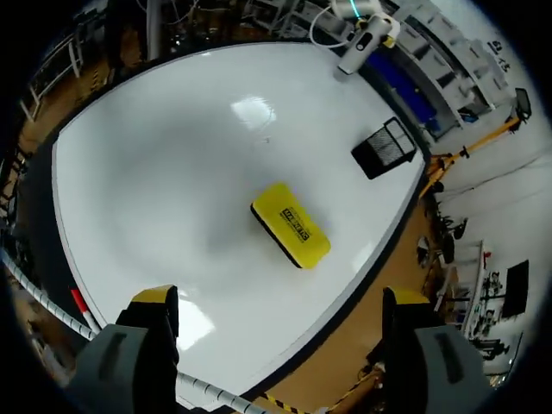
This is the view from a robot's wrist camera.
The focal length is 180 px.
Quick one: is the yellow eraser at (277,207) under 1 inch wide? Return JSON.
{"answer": false}
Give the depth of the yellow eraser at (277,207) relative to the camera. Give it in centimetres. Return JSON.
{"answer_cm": 21.7}
